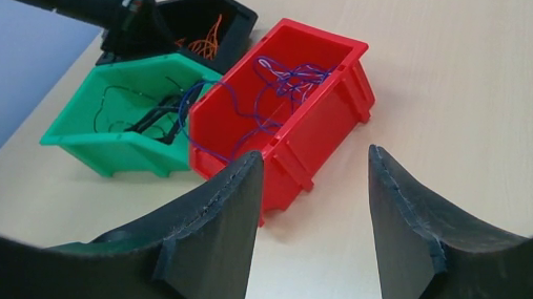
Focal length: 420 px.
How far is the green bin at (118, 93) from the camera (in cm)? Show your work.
Physical size ≈ 16.4 cm
Opposite edges: (104, 175), (165, 54)
Size in the image = sqrt((165 - 104)^2 + (175 - 54)^2) = 136 px
Depth = focal length * physical size / size in the image = 420 * 16.4 / 136 = 50.6 cm
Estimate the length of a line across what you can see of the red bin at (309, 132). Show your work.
Physical size ≈ 13.0 cm
Opposite edges: (233, 68), (333, 150)
Size in the image = sqrt((333 - 233)^2 + (150 - 68)^2) = 129 px
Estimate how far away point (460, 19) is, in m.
0.463
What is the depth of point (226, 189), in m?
0.103
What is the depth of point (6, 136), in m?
0.683
